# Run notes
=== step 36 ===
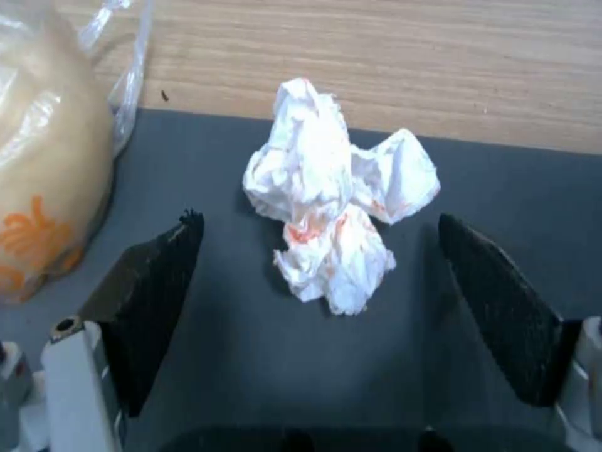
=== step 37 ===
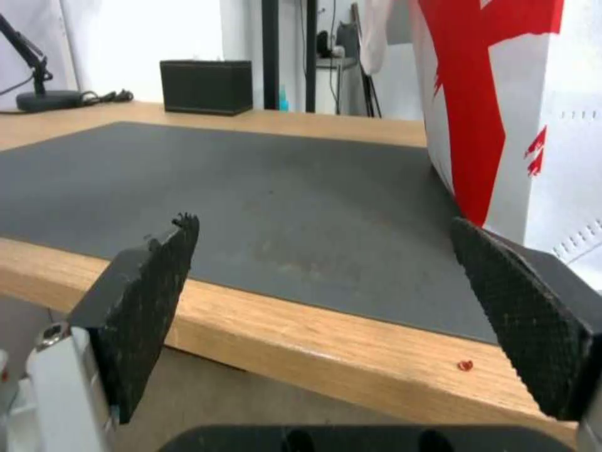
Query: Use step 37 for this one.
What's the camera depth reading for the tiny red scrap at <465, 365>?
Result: 0.181 m
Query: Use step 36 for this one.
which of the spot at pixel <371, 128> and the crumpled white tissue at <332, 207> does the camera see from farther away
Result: The spot at pixel <371, 128>
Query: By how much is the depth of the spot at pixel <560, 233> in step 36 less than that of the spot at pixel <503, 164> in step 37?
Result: 0.094 m
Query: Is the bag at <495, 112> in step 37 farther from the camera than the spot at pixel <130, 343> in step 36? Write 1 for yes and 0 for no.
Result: 1
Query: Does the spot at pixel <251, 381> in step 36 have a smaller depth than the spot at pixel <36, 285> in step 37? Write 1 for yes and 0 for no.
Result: 1
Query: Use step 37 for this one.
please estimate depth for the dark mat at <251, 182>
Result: 0.393 m
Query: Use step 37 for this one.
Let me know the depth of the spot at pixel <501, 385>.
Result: 0.172 m
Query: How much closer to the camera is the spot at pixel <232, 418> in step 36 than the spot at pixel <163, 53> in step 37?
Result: 0.810 m
